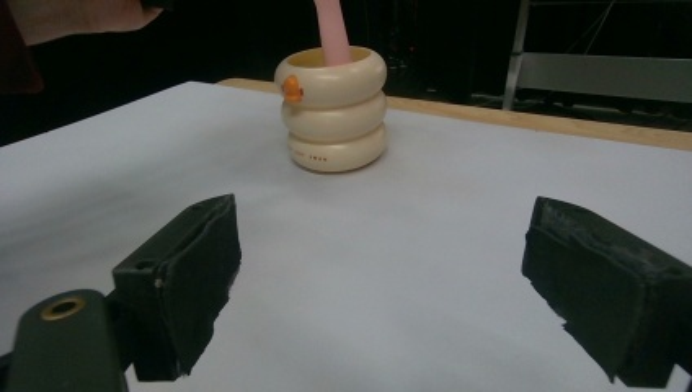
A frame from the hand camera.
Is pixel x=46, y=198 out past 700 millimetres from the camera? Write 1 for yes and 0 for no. 0
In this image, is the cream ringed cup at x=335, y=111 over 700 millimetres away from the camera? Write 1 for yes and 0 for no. 0
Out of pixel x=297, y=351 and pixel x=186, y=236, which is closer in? pixel x=186, y=236
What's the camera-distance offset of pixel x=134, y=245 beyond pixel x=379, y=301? approx. 62 millimetres
